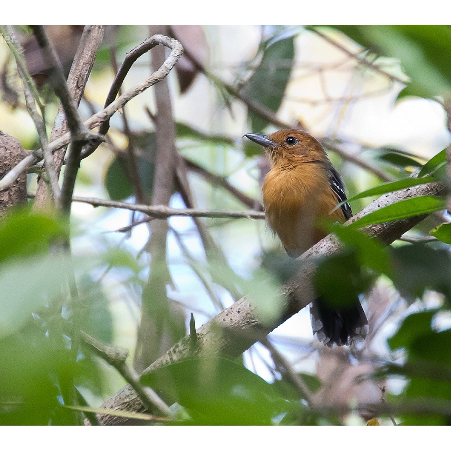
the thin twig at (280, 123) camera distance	62.0 centimeters.
